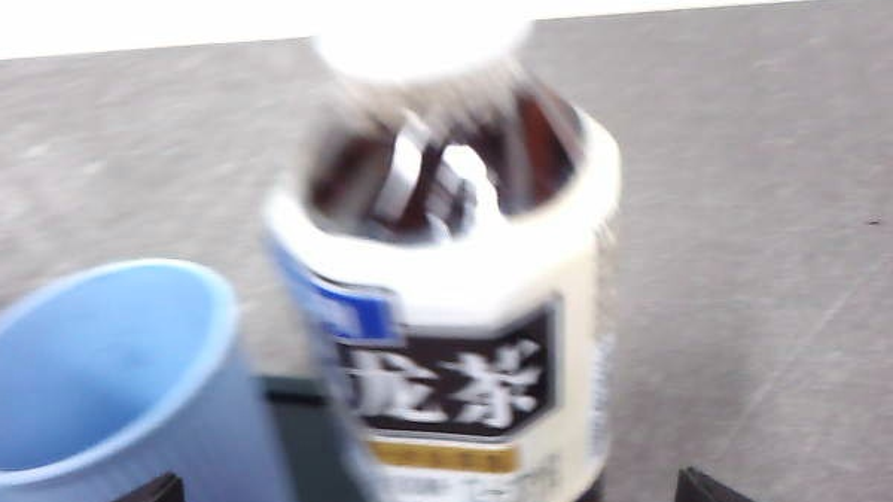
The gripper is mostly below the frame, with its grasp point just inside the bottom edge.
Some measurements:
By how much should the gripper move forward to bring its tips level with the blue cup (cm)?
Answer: roughly 11 cm
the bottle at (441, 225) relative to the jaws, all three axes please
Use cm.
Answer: right by 0 cm, then up by 5 cm, then back by 1 cm
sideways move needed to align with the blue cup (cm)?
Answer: left by 11 cm
